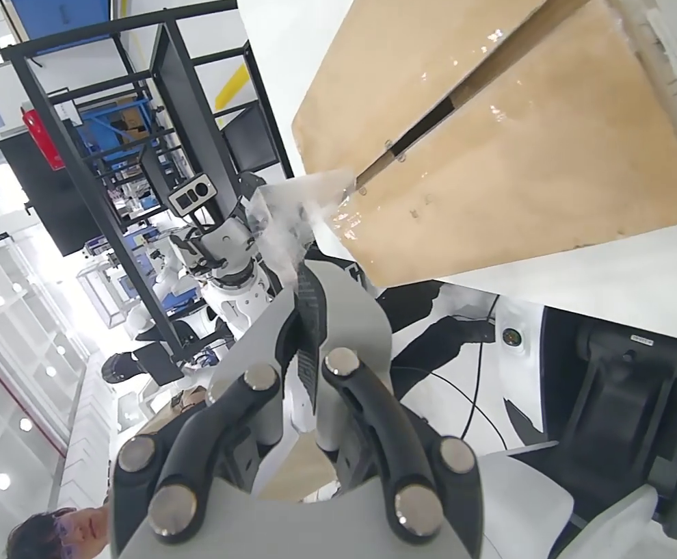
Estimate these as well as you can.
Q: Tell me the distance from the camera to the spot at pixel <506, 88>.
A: 20.4 cm
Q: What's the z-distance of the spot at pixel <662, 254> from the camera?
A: 31.8 cm
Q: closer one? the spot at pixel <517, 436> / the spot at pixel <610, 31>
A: The spot at pixel <610, 31>
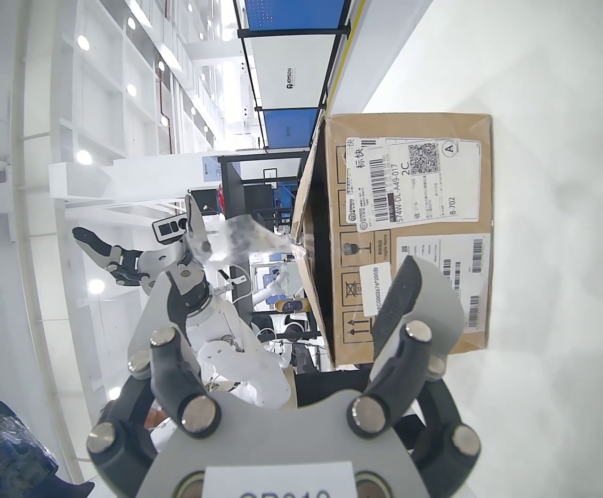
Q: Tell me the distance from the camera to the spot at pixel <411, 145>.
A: 20.2 cm
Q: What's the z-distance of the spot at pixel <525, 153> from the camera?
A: 17.2 cm
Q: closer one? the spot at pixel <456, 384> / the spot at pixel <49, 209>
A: The spot at pixel <456, 384>
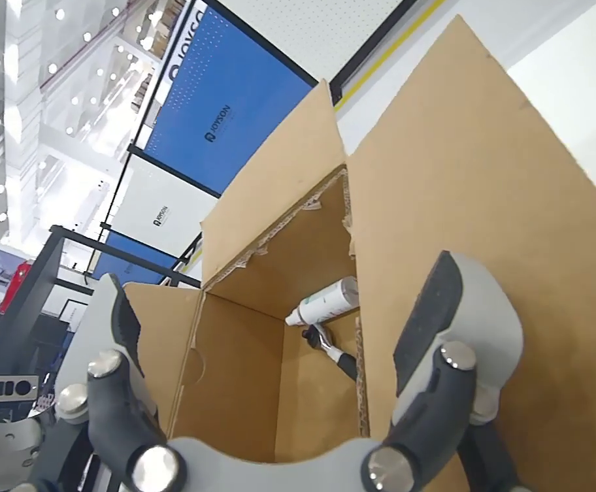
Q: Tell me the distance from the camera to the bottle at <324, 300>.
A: 40.7 cm
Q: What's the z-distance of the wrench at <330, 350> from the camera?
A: 38.9 cm
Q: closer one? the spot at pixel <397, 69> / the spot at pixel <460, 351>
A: The spot at pixel <460, 351>
